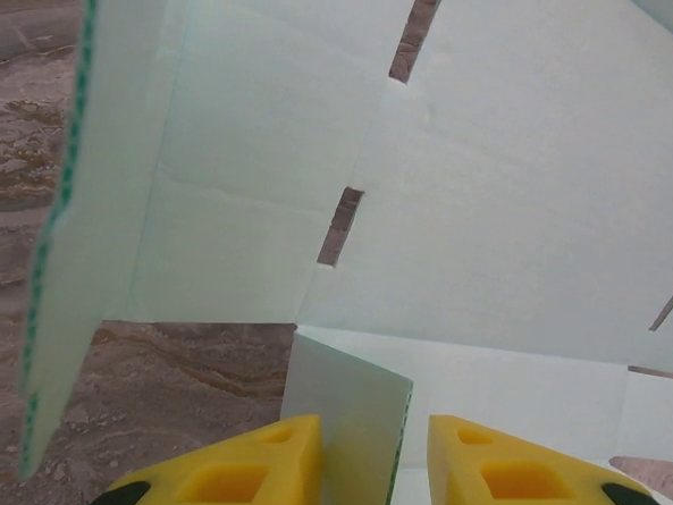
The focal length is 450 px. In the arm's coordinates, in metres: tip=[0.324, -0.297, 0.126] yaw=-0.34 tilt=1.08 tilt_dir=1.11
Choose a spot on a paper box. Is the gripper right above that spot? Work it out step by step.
Paper box: at (533, 252)
Going straight down, the gripper lands at: (375, 440)
Offset right in the picture: about 0.050 m
Offset up in the picture: about 0.059 m
Picture right, in the arm's axes = (cos(yaw), sin(yaw)) = (cos(-0.34), sin(-0.34)) = (0.943, -0.333)
Picture up, in the arm's axes = (-sin(yaw), cos(yaw)) = (0.333, 0.943)
Move = offset right * picture right + offset up * picture up = 0.050 * (0.943, -0.333) + 0.059 * (0.333, 0.943) = (0.067, 0.039) m
Goal = tip + move = (0.324, -0.297) + (0.067, 0.039) = (0.391, -0.258) m
Distance to move = sqrt(0.067^2 + 0.039^2) = 0.078 m
Lined up (within 0.02 m)? 0.078 >= 0.02, so no
